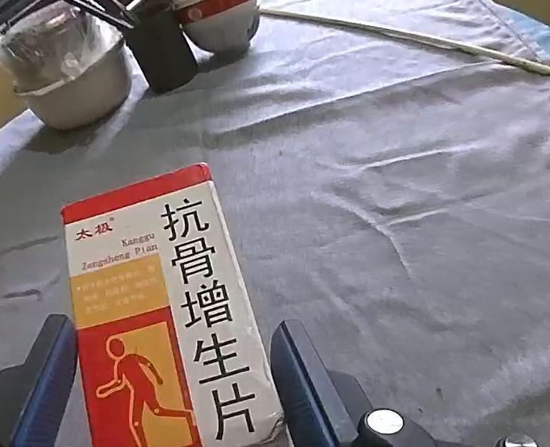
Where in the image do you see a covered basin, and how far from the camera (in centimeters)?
[75, 79], 54.7 centimeters

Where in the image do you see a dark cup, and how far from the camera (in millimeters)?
(165, 56), 591 millimeters

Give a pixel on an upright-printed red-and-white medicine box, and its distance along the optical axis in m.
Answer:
(169, 322), 0.113 m

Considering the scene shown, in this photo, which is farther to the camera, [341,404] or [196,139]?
[196,139]

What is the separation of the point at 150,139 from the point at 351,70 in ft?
0.811

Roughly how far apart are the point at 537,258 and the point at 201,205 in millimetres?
272

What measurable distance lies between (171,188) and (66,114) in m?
0.531

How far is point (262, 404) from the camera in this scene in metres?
0.101

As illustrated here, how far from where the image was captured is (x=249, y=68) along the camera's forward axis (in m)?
0.601

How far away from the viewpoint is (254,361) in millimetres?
107

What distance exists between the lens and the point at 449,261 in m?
0.326

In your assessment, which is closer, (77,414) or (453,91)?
(77,414)

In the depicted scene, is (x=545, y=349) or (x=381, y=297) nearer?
(x=545, y=349)

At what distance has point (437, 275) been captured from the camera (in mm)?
321

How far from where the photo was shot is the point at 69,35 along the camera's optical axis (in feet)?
1.759

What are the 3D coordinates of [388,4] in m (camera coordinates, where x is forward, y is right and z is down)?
(0.637, 0.177, -0.309)

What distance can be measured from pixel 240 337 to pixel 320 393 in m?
0.028

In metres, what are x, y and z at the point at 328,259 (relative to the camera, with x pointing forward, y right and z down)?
(0.355, 0.040, 0.027)

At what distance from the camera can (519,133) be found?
0.391 meters

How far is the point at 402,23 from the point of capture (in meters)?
0.584
